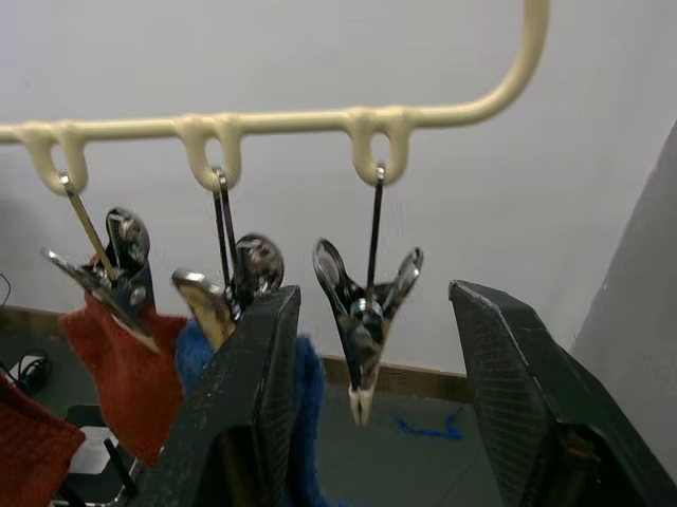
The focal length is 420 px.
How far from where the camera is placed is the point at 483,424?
3.34 inches

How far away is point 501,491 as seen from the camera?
7.6cm

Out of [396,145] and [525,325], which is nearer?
[525,325]

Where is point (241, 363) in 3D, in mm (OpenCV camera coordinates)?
(-17, 19, 71)

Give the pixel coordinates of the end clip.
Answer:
[365, 317]

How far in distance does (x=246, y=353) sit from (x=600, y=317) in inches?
34.73

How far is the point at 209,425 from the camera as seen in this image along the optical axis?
0.200ft

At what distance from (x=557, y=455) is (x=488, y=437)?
0.021m

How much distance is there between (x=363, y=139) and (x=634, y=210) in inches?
29.54

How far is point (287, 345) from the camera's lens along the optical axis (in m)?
0.085

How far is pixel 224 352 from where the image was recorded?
0.074 metres

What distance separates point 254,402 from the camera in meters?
0.064

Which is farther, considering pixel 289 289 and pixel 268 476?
pixel 289 289

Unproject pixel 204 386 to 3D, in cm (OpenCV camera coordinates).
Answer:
(-2.2, 2.2, 6.8)

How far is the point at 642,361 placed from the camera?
25.42 inches

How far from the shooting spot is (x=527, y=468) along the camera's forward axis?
0.067 meters

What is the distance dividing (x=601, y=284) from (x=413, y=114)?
822 millimetres
